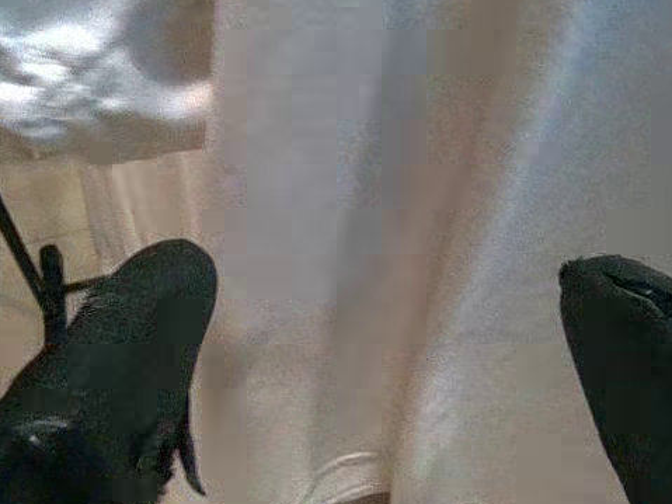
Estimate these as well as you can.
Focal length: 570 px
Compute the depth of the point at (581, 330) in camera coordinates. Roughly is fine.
about 10 centimeters

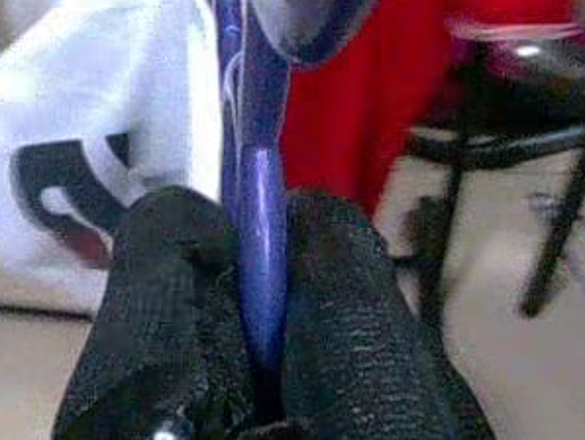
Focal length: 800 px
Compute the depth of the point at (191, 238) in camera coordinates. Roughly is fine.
about 8 centimeters

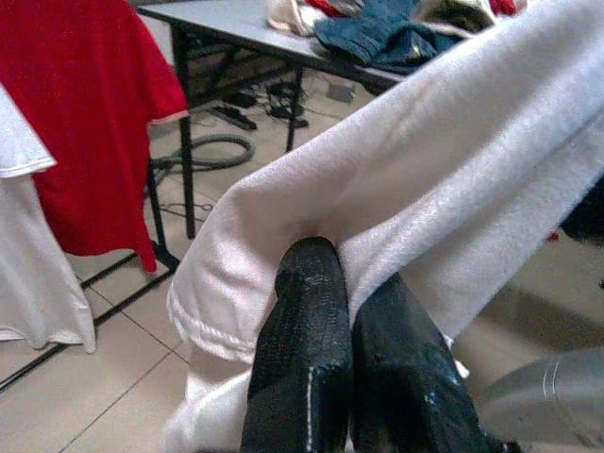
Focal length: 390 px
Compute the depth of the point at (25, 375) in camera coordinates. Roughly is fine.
about 88 centimeters

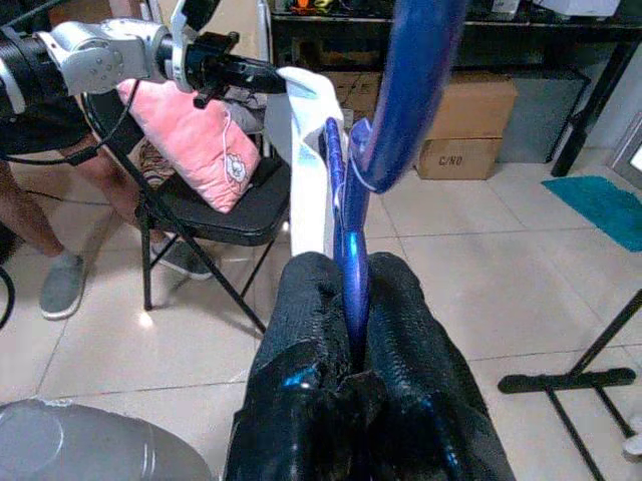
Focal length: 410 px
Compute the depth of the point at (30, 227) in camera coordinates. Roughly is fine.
about 115 centimeters

